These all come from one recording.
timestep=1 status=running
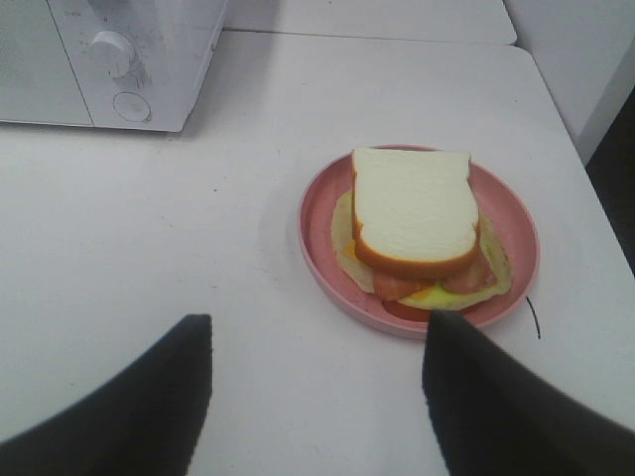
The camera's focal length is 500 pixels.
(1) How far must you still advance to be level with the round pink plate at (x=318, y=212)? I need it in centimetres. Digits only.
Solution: 32.0
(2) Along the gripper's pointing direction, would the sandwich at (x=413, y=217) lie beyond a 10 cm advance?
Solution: Yes
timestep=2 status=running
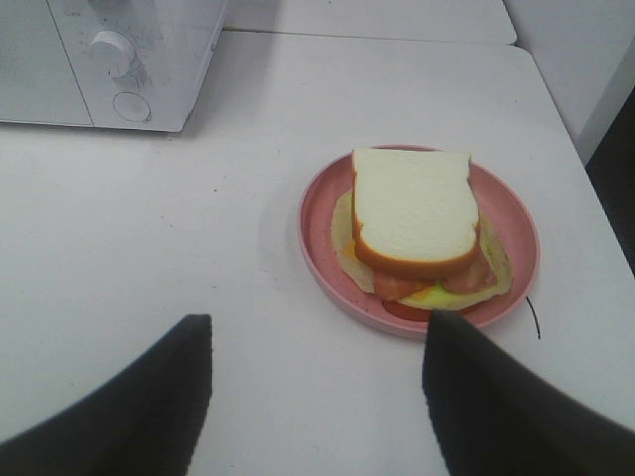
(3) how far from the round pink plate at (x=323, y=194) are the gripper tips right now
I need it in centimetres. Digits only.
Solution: 34.0
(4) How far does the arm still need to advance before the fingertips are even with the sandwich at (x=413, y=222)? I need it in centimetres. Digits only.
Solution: 26.9
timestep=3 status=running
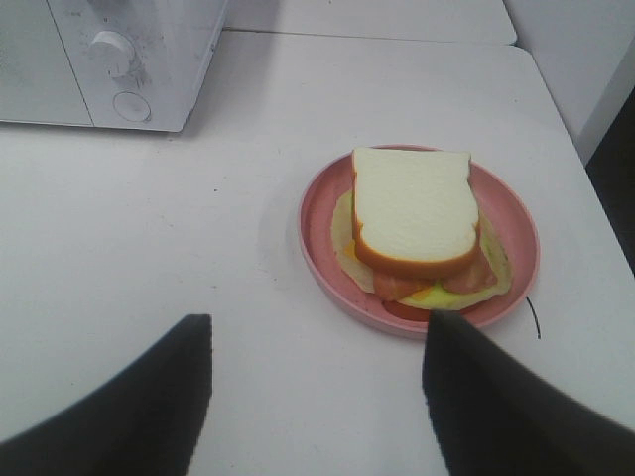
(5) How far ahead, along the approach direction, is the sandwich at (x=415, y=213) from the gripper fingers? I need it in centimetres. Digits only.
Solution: 27.6
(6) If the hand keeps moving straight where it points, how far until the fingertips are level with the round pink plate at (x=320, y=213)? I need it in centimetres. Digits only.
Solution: 31.9
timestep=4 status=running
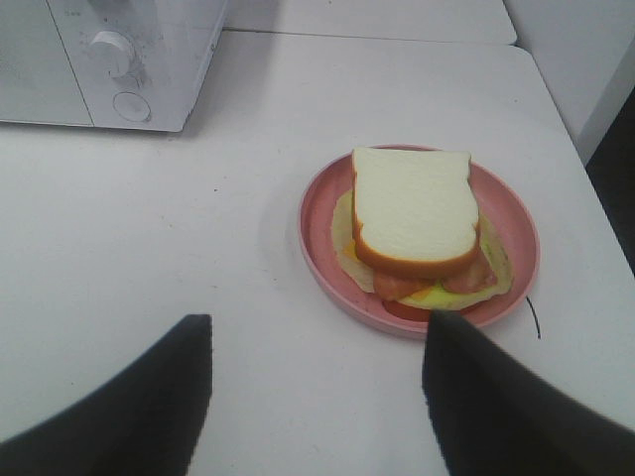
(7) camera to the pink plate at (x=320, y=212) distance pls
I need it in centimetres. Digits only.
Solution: 44.8
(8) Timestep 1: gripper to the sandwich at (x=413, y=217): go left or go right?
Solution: right
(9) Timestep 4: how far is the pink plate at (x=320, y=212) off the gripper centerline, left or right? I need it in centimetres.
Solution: right: 0.9
